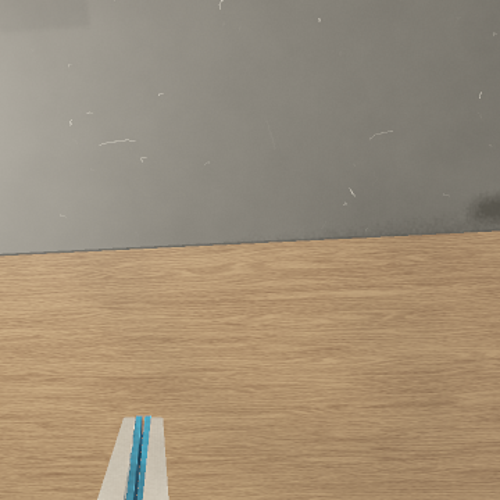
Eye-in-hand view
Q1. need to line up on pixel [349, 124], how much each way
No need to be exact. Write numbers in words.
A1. right: eight centimetres, up: six centimetres

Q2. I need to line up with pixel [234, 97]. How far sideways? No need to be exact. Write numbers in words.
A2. right: three centimetres

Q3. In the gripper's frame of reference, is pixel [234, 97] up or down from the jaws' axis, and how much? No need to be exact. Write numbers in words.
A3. up: seven centimetres

